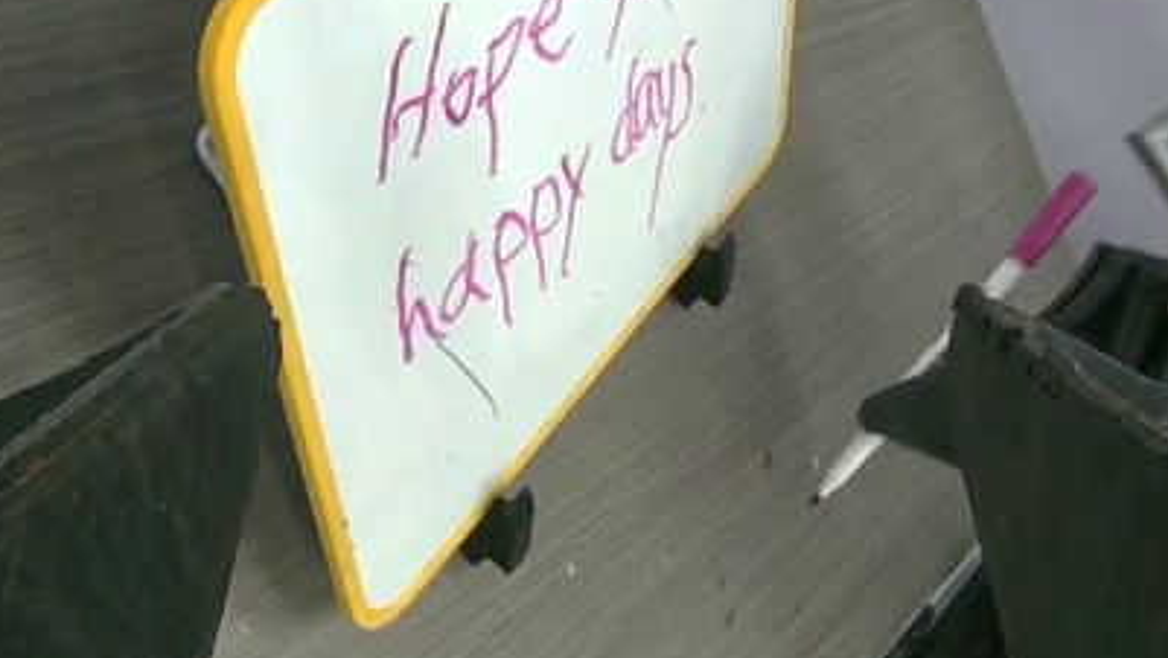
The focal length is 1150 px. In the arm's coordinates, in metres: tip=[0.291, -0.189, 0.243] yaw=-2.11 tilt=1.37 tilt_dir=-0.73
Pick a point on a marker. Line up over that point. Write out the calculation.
Marker: at (1076, 193)
Where the gripper would land: (30, 498)
Offset right in the image ≈ 0.317 m
Offset up in the image ≈ 0.129 m
Image right, in the arm's axes = (cos(yaw), sin(yaw)) = (cos(-2.11), sin(-2.11)) = (-0.513, -0.858)
Image up, in the arm's axes = (-sin(yaw), cos(yaw)) = (0.858, -0.513)
Move = offset right × image right + offset up × image up = 0.317 × (-0.513, -0.858) + 0.129 × (0.858, -0.513) = (-0.052, -0.338) m
New position = tip + move = (0.291, -0.189) + (-0.052, -0.338) = (0.239, -0.527) m
Length of the move = √((-0.052)² + (-0.338)²) = 0.342 m
Lined up already (within 0.02 m)? 0.342 ≥ 0.02, so no
